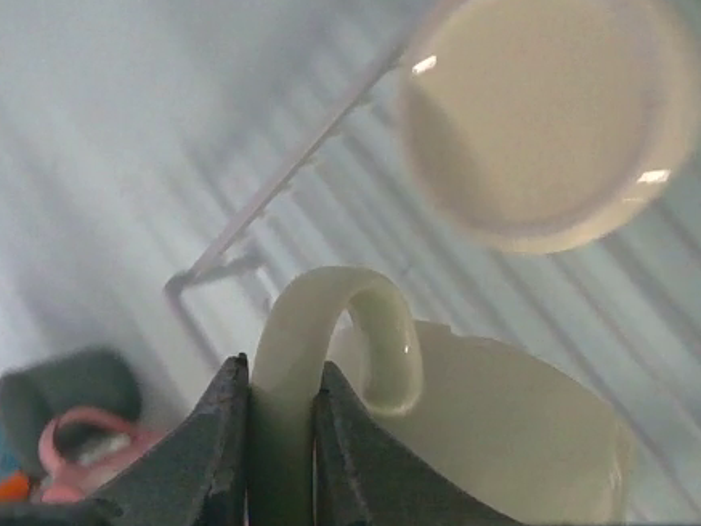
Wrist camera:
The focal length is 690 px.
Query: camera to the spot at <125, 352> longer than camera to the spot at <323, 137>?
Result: yep
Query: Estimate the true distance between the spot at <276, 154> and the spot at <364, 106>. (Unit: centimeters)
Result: 7.3
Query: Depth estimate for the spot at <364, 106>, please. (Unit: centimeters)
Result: 41.9
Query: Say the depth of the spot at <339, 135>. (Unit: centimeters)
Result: 43.2
